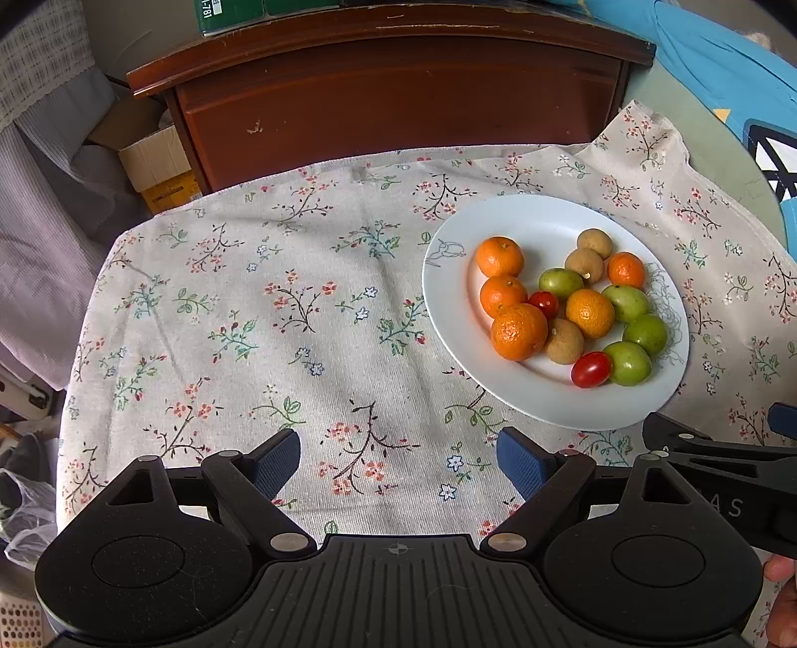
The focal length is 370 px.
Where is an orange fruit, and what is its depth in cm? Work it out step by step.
Position in the image: (518, 334)
Endpoints: (510, 360), (528, 304)
Span in pixels = sqrt((528 - 510)^2 + (360 - 304)^2) = 59 px
Real span: about 3.3 cm
Distance from the camera = focal length * real span / span in pixels = 370 * 3.3 / 59 = 20.7 cm
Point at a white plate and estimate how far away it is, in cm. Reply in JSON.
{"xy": [546, 226], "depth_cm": 27.9}
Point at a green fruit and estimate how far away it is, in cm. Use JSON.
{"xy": [632, 365], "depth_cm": 18.4}
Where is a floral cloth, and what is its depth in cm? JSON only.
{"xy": [264, 307], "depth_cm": 24.8}
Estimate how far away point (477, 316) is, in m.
0.229
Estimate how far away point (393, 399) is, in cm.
21.1
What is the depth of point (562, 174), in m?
0.325
